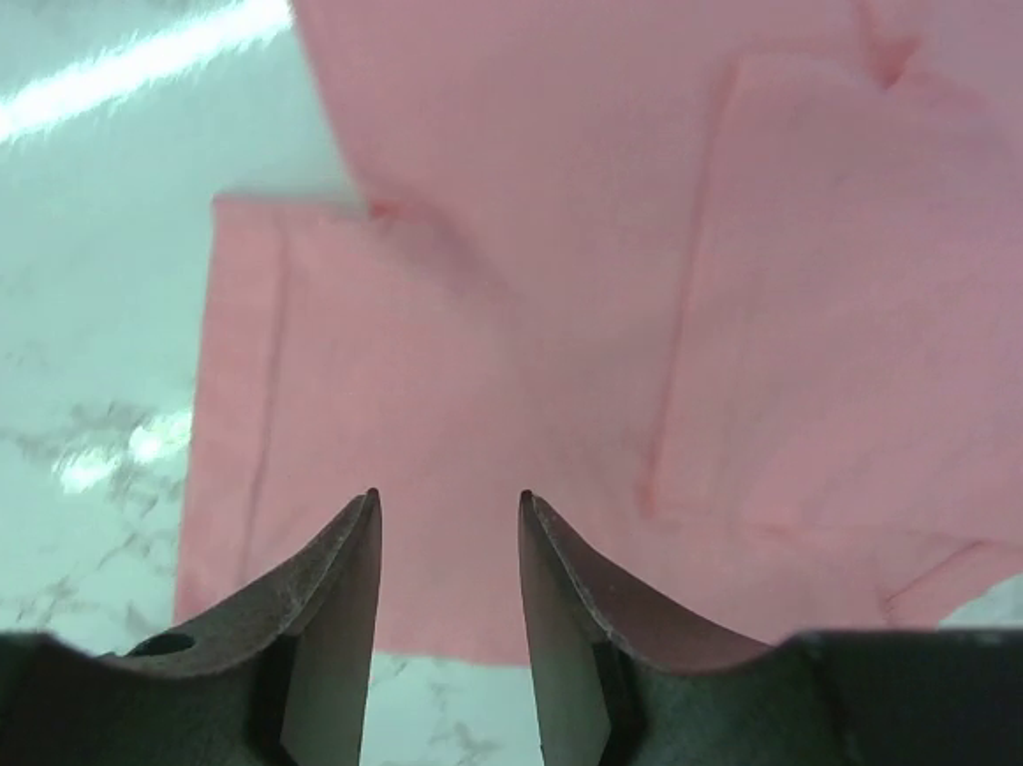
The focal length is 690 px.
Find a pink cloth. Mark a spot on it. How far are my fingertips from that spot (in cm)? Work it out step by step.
Where the fingertips would meet: at (447, 520), depth: about 14.9 cm
Pink cloth: at (743, 356), depth: about 26.0 cm
Ahead = object depth - fingertip depth = 26.0 - 14.9 = 11.1 cm
Right of the fingertips: about 11.1 cm
Down from the fingertips: about -4.6 cm
Total distance = sqrt(ahead^2 + right^2 + down^2) = sqrt(11.1^2 + 11.1^2 + (-4.6)^2) = 16.4 cm
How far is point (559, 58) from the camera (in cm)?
22.5
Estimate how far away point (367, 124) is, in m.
0.226
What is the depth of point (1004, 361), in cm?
26.9
